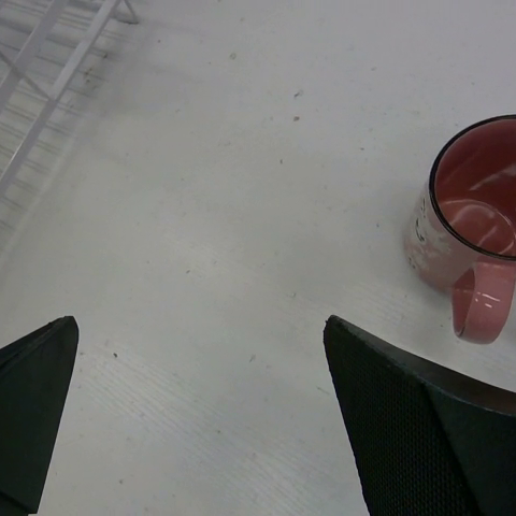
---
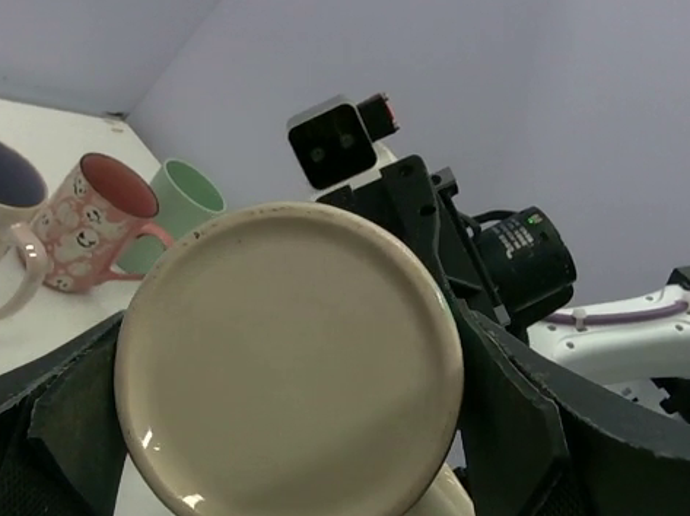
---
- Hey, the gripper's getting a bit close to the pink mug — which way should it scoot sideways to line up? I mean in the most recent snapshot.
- left
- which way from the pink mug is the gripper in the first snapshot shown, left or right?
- left
